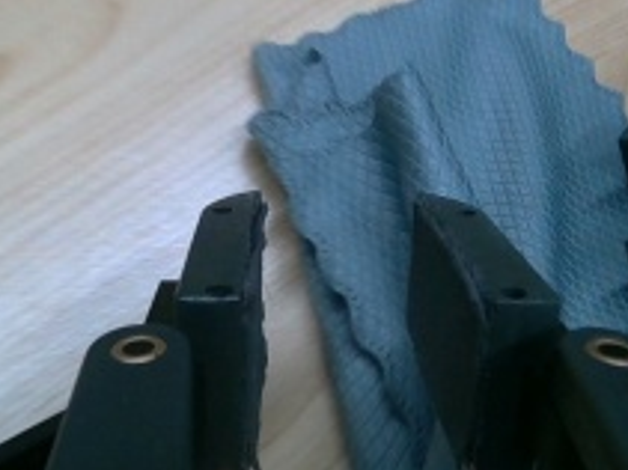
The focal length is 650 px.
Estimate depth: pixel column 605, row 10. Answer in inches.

The camera is 8.0 in from pixel column 605, row 10.

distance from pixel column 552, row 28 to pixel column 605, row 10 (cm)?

My estimate is 2.4 cm.

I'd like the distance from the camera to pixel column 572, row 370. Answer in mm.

Around 69 mm.

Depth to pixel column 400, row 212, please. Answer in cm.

Approximately 14.3 cm.

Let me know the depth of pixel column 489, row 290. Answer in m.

Estimated at 0.077 m.

